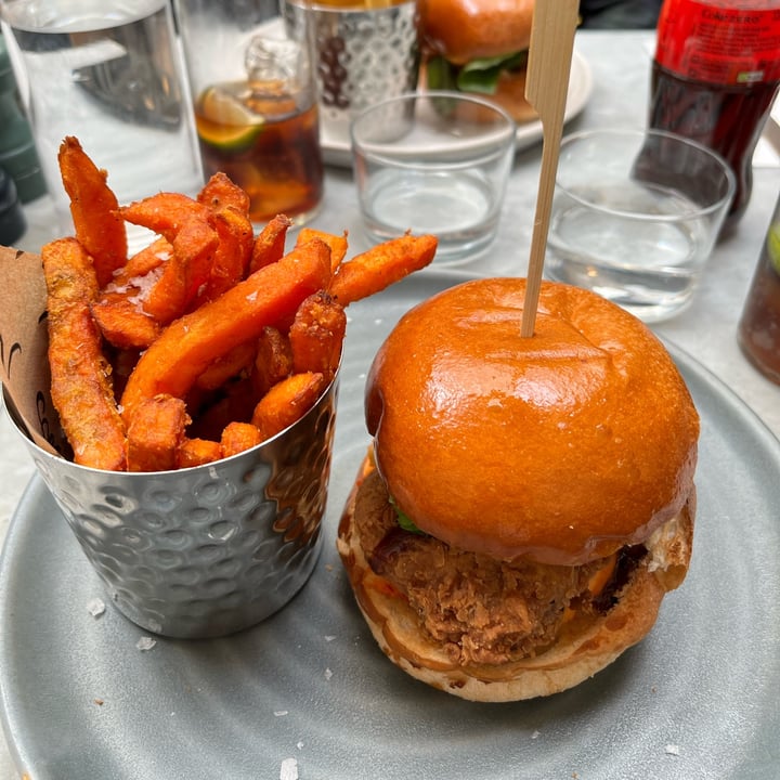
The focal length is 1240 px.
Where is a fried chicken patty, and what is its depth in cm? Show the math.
Location: (482, 586)
Opposite edges: (365, 551), (606, 610)
Span in pixels = √((606 − 365)² + (610 − 551)²) = 248 px
Actual span ≈ 7.4 cm
Distance from the camera = focal length × actual span / span in pixels = 1240 × 7.4 / 248 = 37.0 cm
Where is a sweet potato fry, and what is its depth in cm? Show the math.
Location: (80, 360)
Opposite edges: (61, 238), (100, 468)
Span in pixels = √((100 − 61)² + (468 − 238)²) = 233 px
Actual span ≈ 6.5 cm
Distance from the camera = focal length × actual span / span in pixels = 1240 × 6.5 / 233 = 34.6 cm
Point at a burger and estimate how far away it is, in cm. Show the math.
Location: (519, 490)
Opposite edges: (480, 698), (555, 285)
Span in pixels = √((555 − 480)² + (698 − 285)²) = 420 px
Actual span ≈ 12.4 cm
Distance from the camera = focal length × actual span / span in pixels = 1240 × 12.4 / 420 = 36.6 cm
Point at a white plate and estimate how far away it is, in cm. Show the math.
Location: (523, 131)
Opposite edges: (324, 155), (590, 90)
Span in pixels = √((590 − 324)² + (155 − 90)²) = 274 px
Actual span ≈ 14.5 cm
Distance from the camera = focal length × actual span / span in pixels = 1240 × 14.5 / 274 = 65.6 cm
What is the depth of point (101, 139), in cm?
56.7
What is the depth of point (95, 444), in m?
0.33
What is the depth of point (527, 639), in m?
0.36
